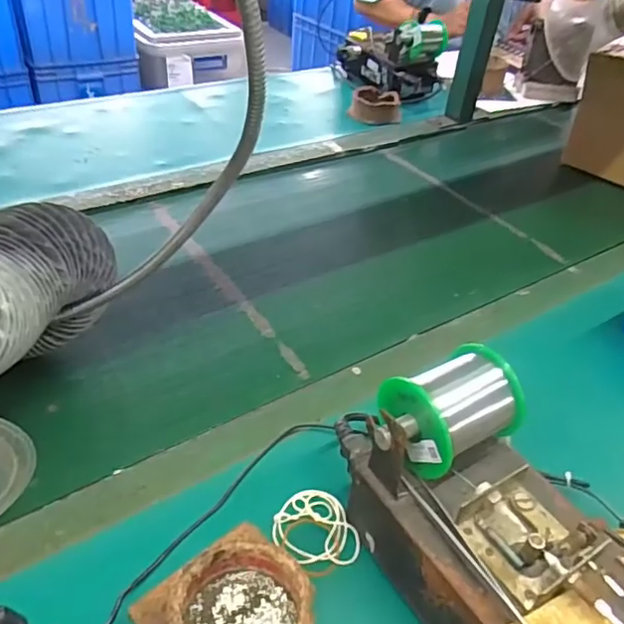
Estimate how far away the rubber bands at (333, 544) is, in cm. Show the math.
Endpoints: (284, 502), (354, 562)
Real span ≈ 6.9 cm
Span in pixels = √((354 − 284)² + (562 − 502)²) = 92 px
Focal length ≈ 580 px
Distance from the camera = focal length × real span ÷ span in pixels = 580 × 6.9 ÷ 92 = 43.5 cm
